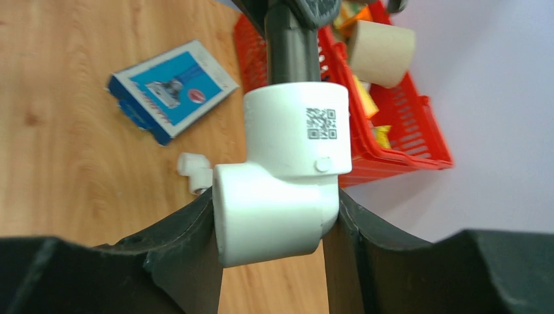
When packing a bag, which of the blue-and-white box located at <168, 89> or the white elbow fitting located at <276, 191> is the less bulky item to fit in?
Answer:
The white elbow fitting
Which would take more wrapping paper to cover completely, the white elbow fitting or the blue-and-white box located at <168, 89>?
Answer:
The blue-and-white box
